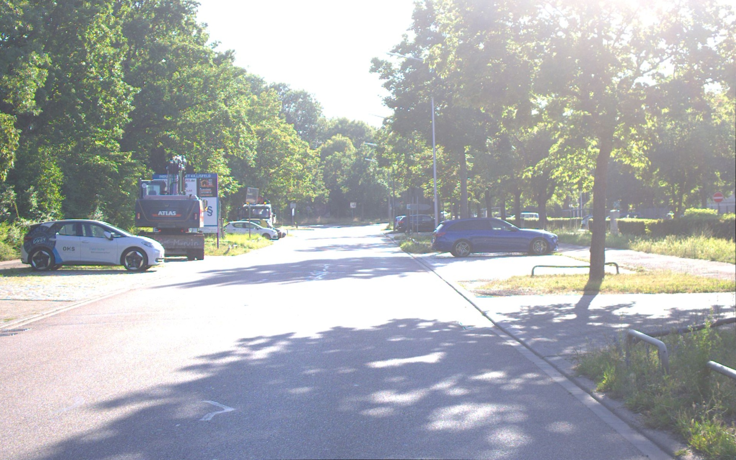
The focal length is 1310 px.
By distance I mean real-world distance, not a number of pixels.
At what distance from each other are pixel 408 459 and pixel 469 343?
7869mm

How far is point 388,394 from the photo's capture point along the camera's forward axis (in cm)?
1126

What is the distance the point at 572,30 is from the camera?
82.2 feet

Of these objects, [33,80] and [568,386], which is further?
[33,80]

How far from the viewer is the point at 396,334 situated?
17.3 m

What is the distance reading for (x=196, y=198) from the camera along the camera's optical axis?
51.1 metres

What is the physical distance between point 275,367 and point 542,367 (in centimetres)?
276

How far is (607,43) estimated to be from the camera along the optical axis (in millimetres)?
24831

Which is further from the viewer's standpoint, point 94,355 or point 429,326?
point 429,326

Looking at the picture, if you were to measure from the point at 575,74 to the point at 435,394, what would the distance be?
1473 cm

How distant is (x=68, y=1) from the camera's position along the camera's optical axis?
59.1 meters

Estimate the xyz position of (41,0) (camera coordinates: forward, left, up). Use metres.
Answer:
(54.28, 13.40, 9.24)

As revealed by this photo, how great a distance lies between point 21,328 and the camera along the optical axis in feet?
67.3

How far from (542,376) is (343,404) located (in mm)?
2732

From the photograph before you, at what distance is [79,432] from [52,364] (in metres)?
5.23

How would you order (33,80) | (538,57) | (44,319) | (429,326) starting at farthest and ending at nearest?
1. (33,80)
2. (538,57)
3. (44,319)
4. (429,326)

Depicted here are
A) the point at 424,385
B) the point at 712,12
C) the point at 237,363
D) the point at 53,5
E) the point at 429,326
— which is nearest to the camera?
the point at 424,385

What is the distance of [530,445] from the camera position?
8.84 m

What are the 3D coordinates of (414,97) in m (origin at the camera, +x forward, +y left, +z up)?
(59.34, -2.24, 5.74)

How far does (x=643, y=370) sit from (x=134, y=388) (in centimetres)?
446

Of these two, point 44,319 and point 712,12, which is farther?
point 712,12

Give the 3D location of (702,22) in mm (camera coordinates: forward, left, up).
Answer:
(28219, -7248, 4335)

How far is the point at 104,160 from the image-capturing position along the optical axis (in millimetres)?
61502
